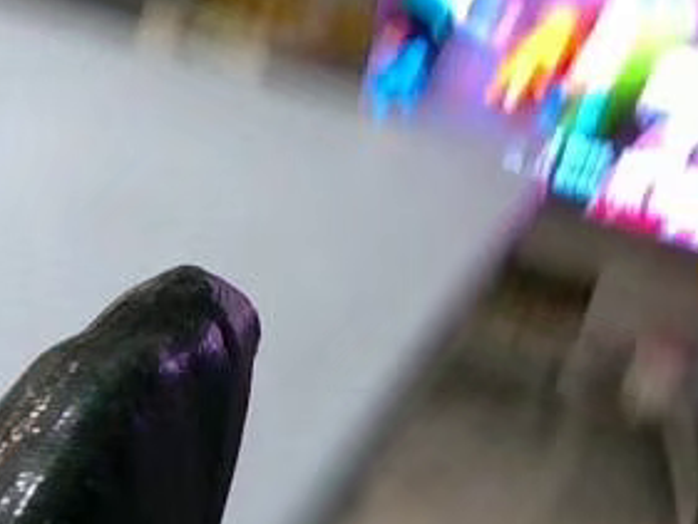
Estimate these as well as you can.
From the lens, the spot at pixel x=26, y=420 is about 0.07 metres away.
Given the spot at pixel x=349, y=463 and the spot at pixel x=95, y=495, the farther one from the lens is the spot at pixel x=349, y=463.
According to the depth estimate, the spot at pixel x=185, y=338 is 0.09 metres from the camera.
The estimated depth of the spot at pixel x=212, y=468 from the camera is 0.09 metres.
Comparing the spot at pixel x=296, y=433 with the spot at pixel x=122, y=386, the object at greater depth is the spot at pixel x=296, y=433.
